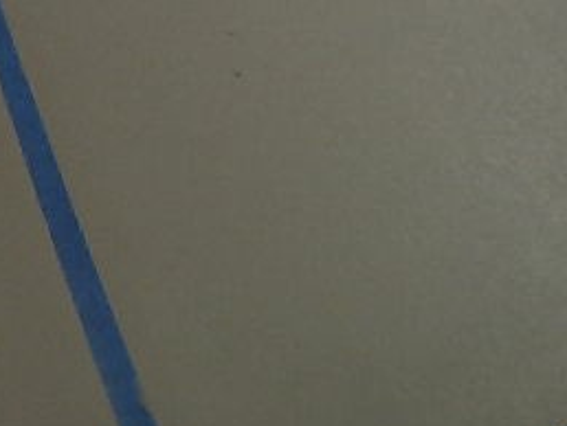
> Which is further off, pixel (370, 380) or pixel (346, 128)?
pixel (346, 128)
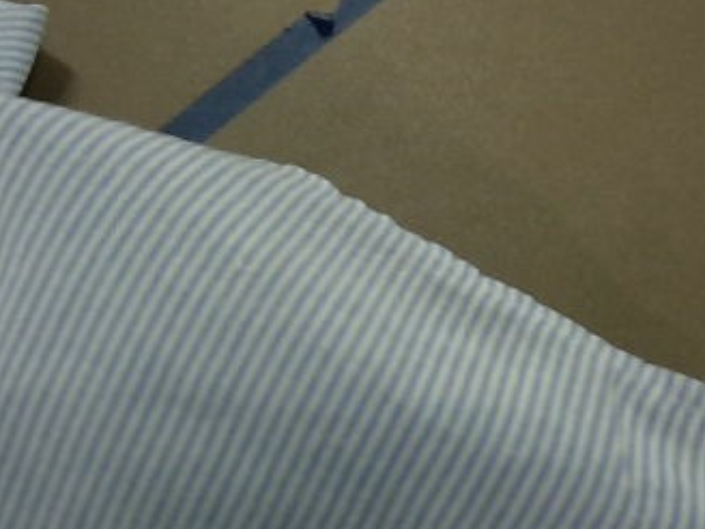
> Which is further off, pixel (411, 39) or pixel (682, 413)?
pixel (411, 39)
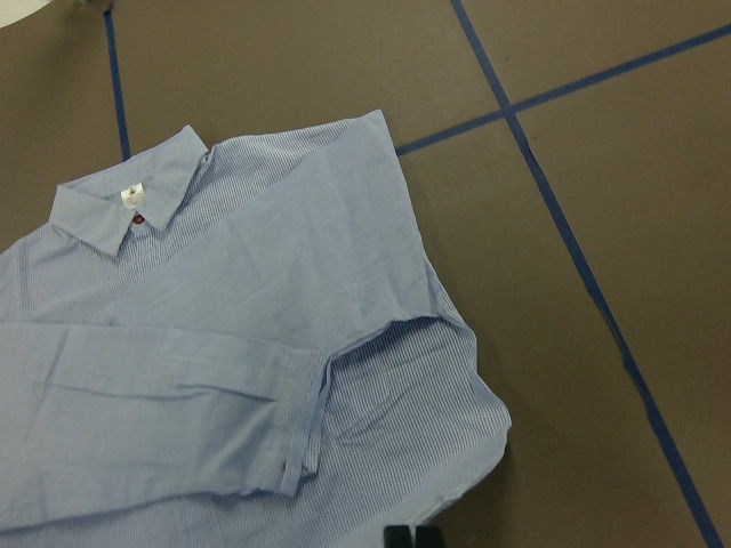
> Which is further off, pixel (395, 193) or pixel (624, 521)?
pixel (395, 193)
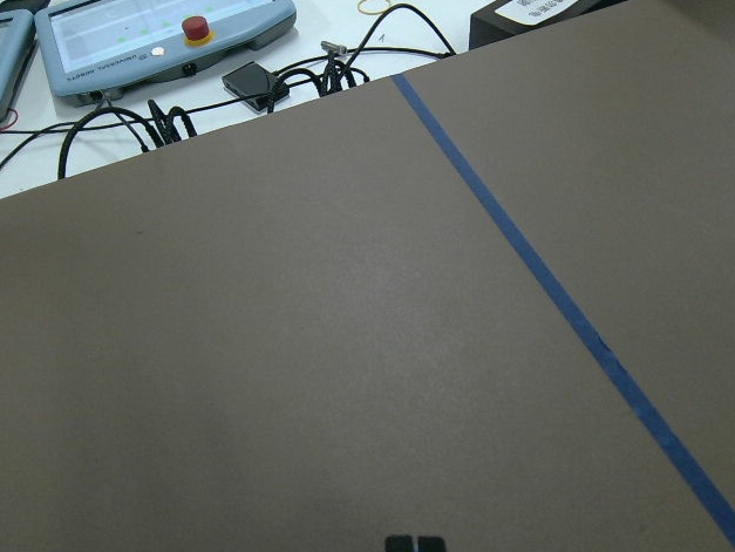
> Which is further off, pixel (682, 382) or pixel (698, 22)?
pixel (698, 22)
